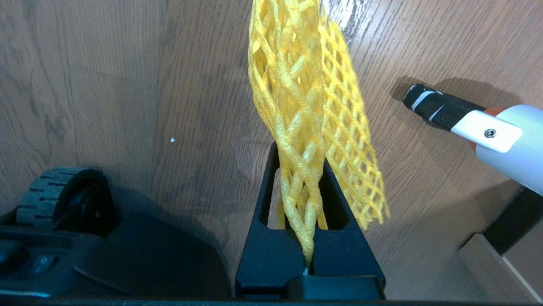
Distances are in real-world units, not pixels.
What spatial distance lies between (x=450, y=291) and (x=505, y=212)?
0.772 ft

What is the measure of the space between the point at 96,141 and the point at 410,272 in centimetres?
66.5

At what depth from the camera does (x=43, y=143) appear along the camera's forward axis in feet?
1.509

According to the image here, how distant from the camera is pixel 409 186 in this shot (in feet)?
1.548

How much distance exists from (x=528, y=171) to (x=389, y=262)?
36.0 centimetres

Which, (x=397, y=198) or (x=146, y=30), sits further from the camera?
(x=397, y=198)

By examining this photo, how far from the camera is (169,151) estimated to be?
0.456 meters

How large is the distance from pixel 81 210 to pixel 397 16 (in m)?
0.545

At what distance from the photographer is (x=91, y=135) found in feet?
1.469

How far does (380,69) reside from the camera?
37.8 centimetres

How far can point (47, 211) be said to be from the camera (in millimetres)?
372

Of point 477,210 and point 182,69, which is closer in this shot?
point 182,69

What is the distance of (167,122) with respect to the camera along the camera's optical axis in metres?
0.430

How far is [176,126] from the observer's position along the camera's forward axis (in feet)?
1.420

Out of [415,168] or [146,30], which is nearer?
[146,30]

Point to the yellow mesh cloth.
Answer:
(309,106)

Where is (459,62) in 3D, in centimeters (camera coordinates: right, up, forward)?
(26.0, 12.6, 37.0)

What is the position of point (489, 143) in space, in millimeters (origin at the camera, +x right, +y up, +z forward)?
(234, 12, 286)
